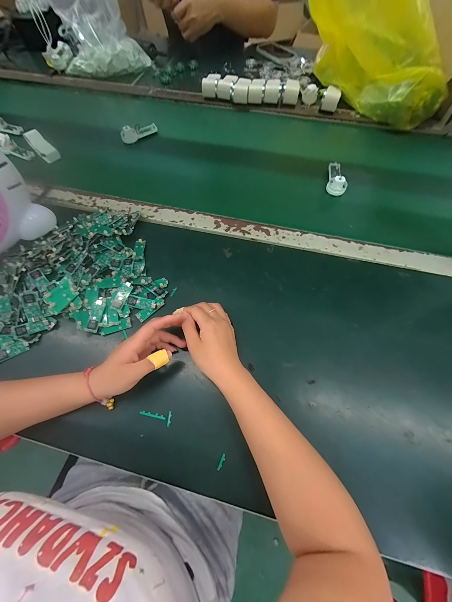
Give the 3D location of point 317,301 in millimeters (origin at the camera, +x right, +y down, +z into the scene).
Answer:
(164, 2, 408)

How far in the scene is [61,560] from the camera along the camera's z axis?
16.4 centimetres

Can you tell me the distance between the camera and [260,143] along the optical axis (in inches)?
26.88

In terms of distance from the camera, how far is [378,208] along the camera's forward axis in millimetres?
470

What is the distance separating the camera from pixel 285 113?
0.638 meters

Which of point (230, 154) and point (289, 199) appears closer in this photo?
point (289, 199)

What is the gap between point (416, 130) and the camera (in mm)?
592

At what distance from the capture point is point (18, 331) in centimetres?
36.2

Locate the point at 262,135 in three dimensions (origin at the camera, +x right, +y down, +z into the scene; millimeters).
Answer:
(107, -488, 672)

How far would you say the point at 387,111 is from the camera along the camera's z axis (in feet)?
1.882

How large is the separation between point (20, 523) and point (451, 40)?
4.295ft

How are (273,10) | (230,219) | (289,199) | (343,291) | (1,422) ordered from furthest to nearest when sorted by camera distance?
(273,10) → (289,199) → (230,219) → (343,291) → (1,422)

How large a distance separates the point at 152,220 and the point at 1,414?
1.249 feet

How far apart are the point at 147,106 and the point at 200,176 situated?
0.326m

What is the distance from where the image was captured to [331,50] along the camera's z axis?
62.5 cm

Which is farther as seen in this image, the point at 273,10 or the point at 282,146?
the point at 273,10

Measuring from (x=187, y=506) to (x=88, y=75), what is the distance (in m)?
1.209

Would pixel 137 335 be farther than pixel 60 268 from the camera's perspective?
No

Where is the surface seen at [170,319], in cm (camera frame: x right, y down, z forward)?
(-7.7, 2.6, 31.4)

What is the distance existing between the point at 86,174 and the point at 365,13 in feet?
2.603

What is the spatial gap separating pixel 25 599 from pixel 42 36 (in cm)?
135.7

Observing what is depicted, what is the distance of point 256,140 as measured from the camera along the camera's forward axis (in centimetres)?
68.1

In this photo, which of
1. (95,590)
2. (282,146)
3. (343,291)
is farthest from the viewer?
(282,146)
